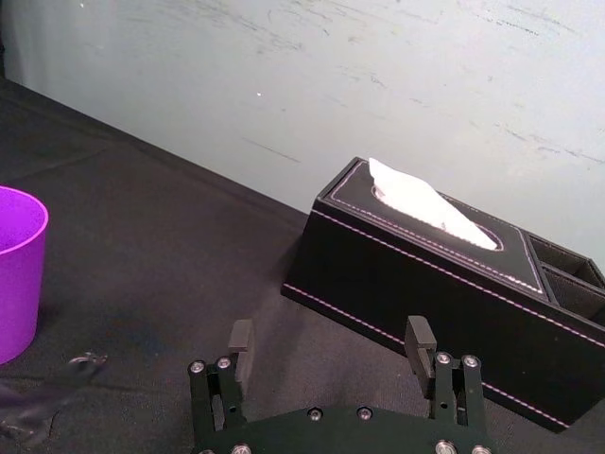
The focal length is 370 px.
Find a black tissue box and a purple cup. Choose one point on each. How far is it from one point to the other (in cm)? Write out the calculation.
Black tissue box: at (520, 306), depth ≈ 24.4 cm
Purple cup: at (24, 215), depth ≈ 19.7 cm
Difference in the image plane ≈ 29.8 cm
Depth difference = 24.4 - 19.7 = 4.7 cm
Straight-line distance = √(difference in the image plane² + depth difference²) = √(29.8² + 4.7²) = 30.2 cm
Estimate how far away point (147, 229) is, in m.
0.329
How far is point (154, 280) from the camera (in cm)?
28.2
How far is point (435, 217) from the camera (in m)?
0.287
